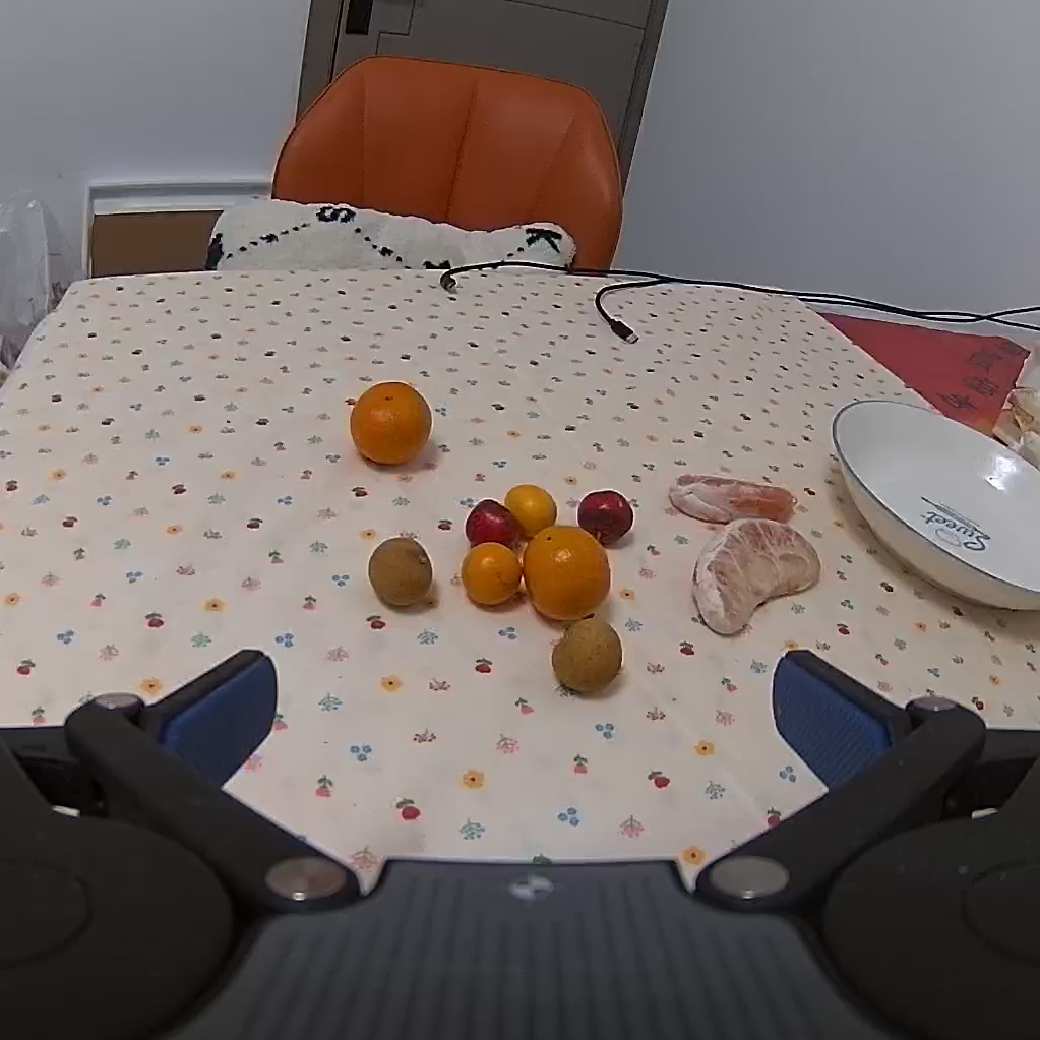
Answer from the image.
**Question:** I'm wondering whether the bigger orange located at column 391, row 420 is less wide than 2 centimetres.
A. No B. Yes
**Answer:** A

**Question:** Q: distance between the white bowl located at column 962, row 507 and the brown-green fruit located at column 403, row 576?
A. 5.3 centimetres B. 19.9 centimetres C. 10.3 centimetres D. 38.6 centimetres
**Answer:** D

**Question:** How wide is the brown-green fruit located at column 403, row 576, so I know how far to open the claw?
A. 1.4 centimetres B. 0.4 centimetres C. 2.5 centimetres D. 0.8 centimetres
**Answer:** C

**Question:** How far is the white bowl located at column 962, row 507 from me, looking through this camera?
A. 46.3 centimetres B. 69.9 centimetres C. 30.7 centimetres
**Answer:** A

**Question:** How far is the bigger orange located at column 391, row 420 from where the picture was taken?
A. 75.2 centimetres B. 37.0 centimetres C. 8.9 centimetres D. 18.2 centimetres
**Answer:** B

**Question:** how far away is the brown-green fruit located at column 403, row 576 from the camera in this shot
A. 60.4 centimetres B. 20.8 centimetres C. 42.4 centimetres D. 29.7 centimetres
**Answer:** D

